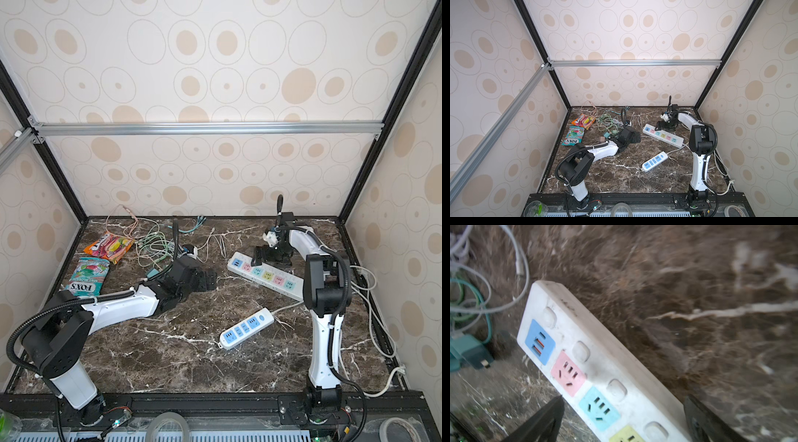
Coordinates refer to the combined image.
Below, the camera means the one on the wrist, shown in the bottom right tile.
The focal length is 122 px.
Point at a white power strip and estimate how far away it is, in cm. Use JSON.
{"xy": [600, 375], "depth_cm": 10.1}
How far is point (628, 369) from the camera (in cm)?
9.7
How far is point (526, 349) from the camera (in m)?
0.132
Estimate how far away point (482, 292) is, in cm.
19.6
